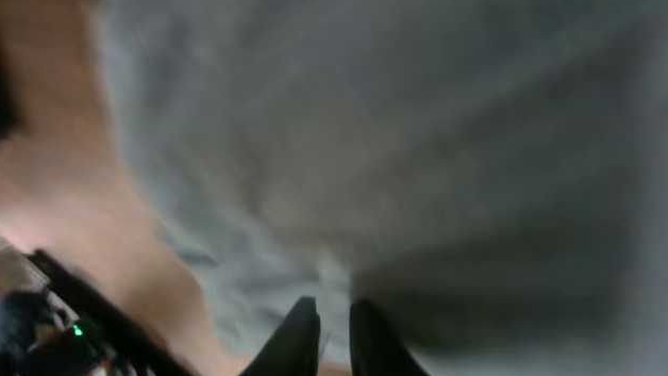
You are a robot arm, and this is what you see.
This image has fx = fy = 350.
Operator: For the surface at 221,179 and the surface at 322,201, which is farther from the camera?
Robot: It would be the surface at 221,179.
Operator: What's the camera depth reading for the surface at 93,325? No need to be exact.
Robot: 42 cm or so.
Operator: the surface at 268,65 or the surface at 569,331 nearer to camera
Robot: It's the surface at 569,331.
